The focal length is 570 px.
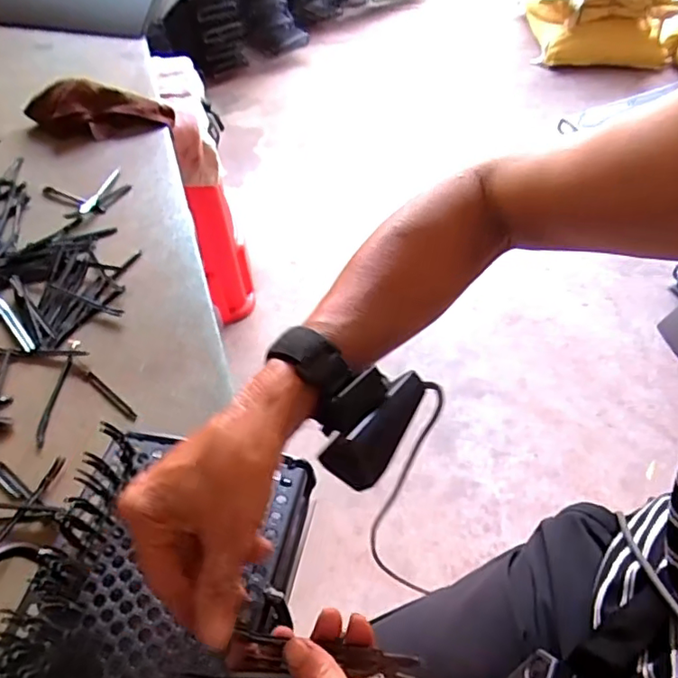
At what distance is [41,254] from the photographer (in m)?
0.62

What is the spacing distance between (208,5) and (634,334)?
4.681ft

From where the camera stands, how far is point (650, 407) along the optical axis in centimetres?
119.4

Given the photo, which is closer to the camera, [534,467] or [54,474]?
[54,474]

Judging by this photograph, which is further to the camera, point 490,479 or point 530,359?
point 530,359

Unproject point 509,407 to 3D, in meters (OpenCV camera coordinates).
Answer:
(0.356, 0.142, 1.196)

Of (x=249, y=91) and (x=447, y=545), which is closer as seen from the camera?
(x=447, y=545)

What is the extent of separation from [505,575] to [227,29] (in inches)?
66.69

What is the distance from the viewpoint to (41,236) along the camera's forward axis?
2.137 feet

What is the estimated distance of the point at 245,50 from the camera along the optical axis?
1739 millimetres

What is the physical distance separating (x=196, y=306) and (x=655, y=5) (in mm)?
2164

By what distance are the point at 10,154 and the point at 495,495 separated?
3.125 ft

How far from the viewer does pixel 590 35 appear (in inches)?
77.46

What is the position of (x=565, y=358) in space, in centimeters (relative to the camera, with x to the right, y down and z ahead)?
(49.7, 4.2, 125.8)

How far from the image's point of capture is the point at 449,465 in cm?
108.9

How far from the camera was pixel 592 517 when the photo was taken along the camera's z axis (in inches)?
18.82

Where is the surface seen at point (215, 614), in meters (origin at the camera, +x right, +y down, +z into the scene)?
(-0.060, 0.134, 0.280)

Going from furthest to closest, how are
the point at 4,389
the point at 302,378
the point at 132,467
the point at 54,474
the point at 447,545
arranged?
the point at 447,545
the point at 4,389
the point at 54,474
the point at 132,467
the point at 302,378

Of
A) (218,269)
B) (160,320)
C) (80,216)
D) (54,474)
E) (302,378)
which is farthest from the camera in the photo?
(218,269)

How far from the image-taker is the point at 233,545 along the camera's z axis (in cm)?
28.5

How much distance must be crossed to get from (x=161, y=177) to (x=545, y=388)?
0.88 metres

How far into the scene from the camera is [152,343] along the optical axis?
22.10 inches

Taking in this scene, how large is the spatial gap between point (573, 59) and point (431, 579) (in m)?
1.83
